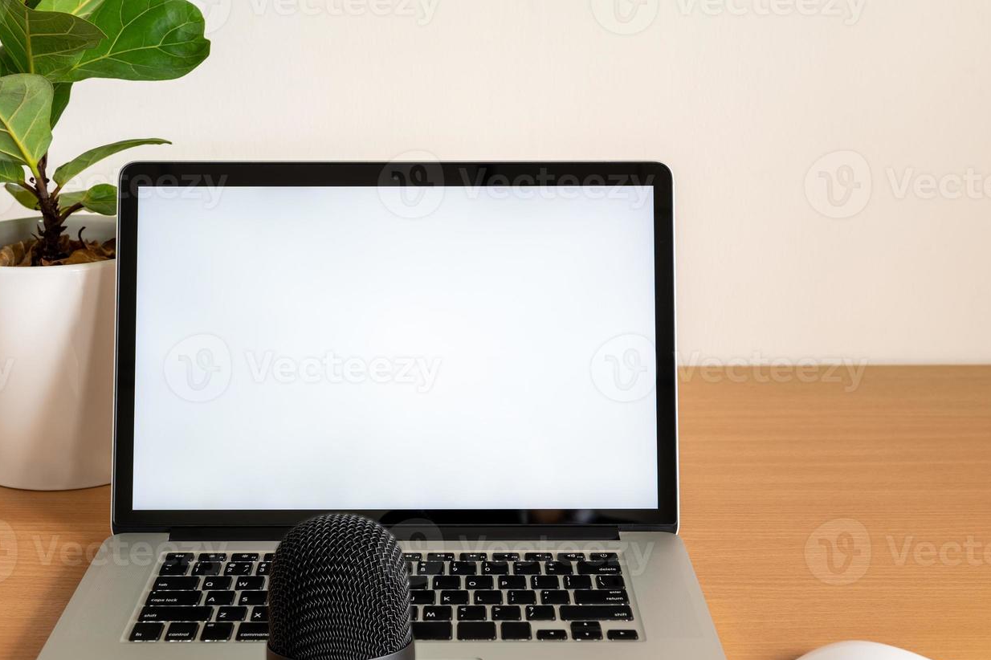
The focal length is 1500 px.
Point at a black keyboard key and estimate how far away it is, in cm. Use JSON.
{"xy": [174, 614], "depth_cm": 83.0}
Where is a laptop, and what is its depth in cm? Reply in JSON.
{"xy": [409, 433], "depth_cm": 94.9}
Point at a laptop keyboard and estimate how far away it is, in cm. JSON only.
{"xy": [433, 609], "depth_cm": 83.2}
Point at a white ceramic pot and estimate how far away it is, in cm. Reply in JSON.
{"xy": [29, 357], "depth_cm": 97.3}
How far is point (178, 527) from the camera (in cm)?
92.9
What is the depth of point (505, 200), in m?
0.960
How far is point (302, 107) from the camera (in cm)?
118.5
